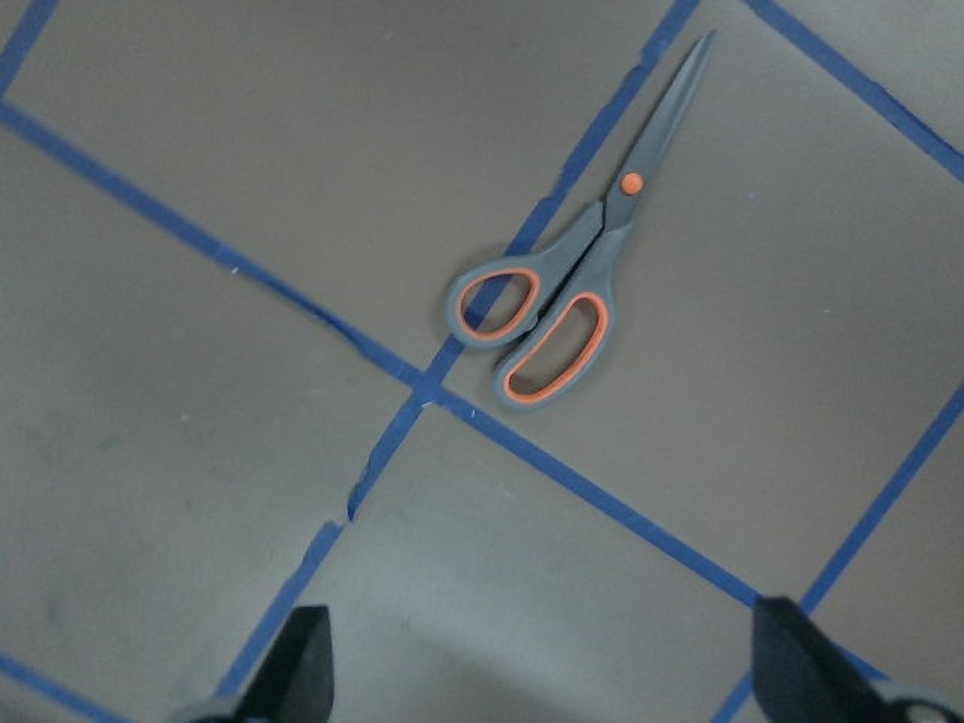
Relative to where the jaws point in the wrist view, the scissors at [570, 271] is 3.3 in up.
Lining the jaws up with the blade at [643, 158] requires a translation of 2.5 in right and 5.4 in up.
The lateral correction needed for the scissors at [570, 271] is to the right.
Measured along the approach axis, the fingertips are short of the scissors at [570, 271] by 7.6 in.
